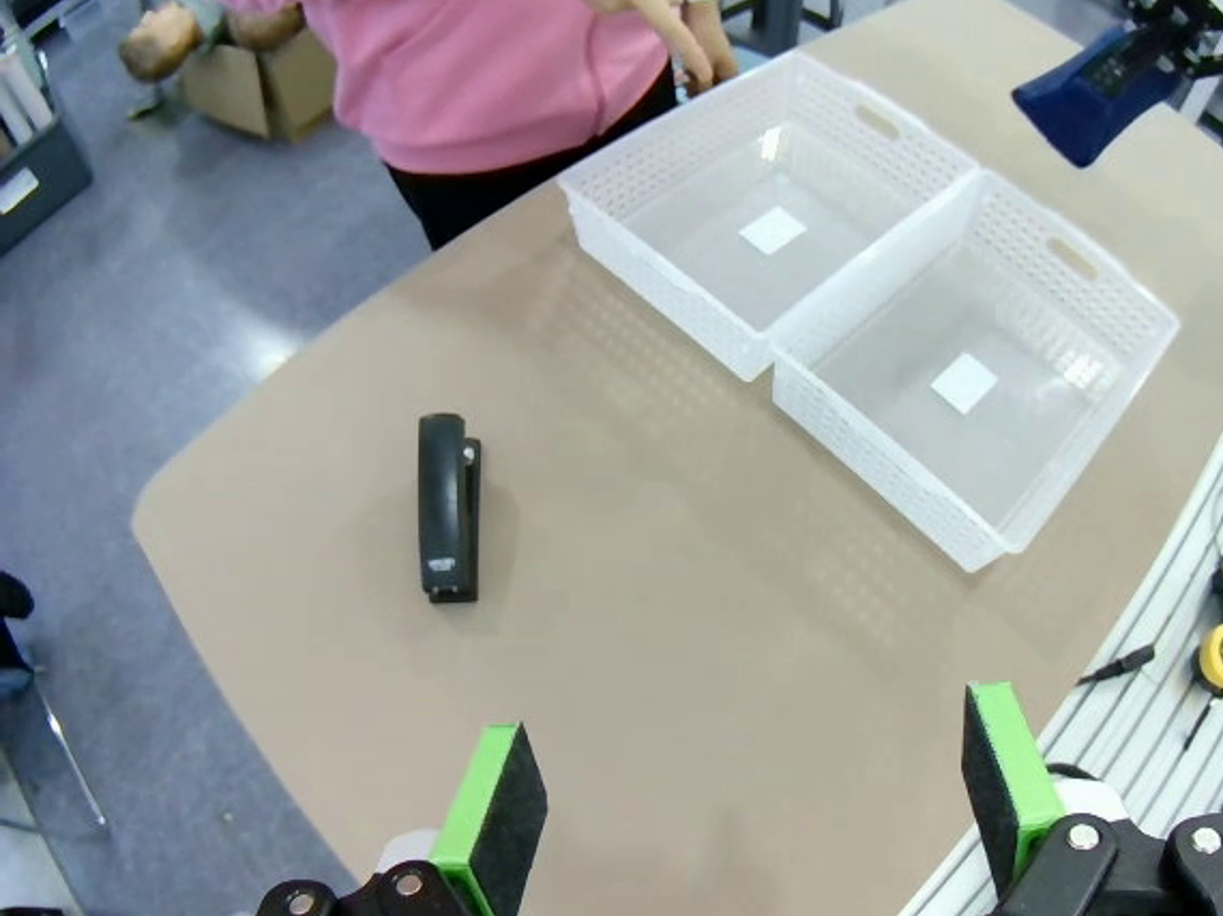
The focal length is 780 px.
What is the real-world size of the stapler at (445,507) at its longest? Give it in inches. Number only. 4.7
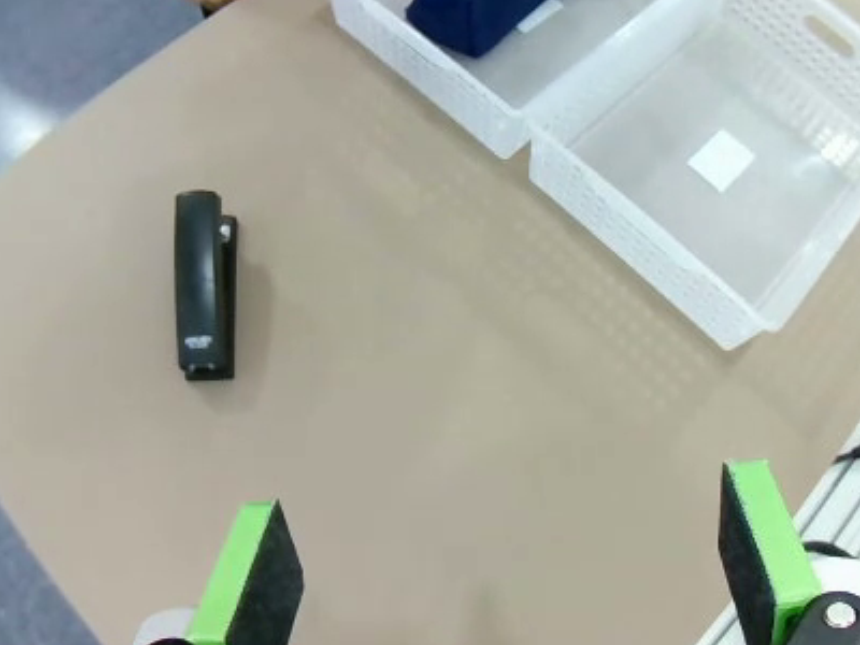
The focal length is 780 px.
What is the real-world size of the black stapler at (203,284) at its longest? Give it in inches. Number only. 4.7
